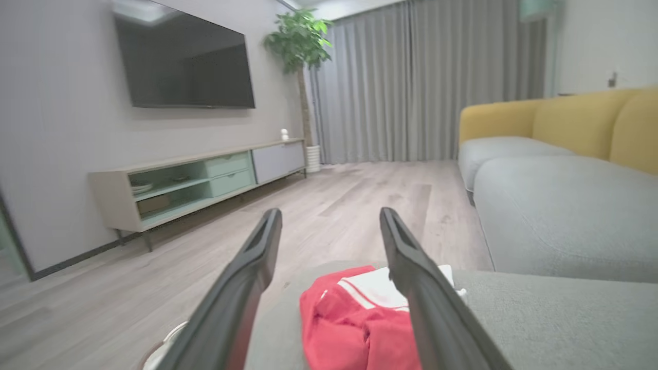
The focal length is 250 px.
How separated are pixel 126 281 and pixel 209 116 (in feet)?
4.978

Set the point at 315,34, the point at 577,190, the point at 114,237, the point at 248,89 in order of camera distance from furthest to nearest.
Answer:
the point at 315,34 → the point at 248,89 → the point at 114,237 → the point at 577,190

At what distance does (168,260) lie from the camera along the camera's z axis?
137.7 centimetres

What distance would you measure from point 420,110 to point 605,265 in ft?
10.722

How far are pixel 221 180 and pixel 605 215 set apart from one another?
202.4 cm

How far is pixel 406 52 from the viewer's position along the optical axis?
10.620 ft

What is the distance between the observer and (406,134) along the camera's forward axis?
3.512m

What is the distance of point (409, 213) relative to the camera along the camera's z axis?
1.645 m

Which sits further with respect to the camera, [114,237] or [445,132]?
[445,132]

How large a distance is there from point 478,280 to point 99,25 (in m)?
2.268

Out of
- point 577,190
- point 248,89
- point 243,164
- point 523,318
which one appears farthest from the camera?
point 248,89

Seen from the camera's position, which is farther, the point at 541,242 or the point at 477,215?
the point at 477,215

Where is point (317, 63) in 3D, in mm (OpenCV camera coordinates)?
(-132, -1597, 2998)

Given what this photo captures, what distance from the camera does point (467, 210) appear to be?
159.1 cm

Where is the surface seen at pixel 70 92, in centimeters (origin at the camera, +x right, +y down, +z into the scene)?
(-147.3, -59.5, 135.4)

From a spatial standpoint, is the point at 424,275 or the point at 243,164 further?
the point at 243,164

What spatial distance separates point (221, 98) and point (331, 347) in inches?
94.73

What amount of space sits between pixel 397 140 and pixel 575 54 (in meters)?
1.965

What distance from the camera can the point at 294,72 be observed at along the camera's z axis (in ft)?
10.565

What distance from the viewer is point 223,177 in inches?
76.86

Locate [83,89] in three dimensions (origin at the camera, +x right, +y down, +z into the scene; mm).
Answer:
(-1448, -632, 1406)

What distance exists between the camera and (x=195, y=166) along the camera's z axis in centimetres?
184.7

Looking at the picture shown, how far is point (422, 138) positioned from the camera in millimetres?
3445
